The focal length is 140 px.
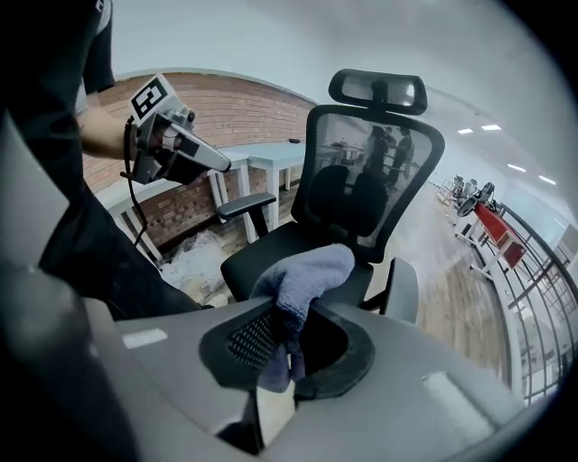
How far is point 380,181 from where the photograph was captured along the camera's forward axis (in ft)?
1.339

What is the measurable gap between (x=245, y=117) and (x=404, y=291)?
1.691 m

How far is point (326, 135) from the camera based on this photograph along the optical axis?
18.77 inches

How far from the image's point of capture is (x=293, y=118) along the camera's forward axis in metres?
1.607

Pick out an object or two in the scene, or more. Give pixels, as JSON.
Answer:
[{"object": "cloth", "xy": [302, 276]}]

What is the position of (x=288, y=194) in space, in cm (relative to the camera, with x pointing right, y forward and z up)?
(-2.5, 204.4, 56.1)

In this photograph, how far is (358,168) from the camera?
44.3cm

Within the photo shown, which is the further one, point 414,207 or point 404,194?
point 414,207

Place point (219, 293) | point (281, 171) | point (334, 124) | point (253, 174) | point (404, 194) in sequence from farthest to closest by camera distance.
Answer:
point (281, 171), point (253, 174), point (219, 293), point (334, 124), point (404, 194)

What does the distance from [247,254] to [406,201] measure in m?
0.610

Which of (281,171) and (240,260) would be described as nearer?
(240,260)

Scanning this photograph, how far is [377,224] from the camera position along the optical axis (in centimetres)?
45.4

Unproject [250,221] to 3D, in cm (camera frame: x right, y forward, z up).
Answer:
(-31.2, 105.2, 7.6)

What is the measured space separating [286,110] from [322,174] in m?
1.625

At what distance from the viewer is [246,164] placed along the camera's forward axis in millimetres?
788

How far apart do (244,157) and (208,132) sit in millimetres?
622

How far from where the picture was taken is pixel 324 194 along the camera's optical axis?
0.553 m

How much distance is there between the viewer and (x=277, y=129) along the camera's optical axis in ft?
4.933
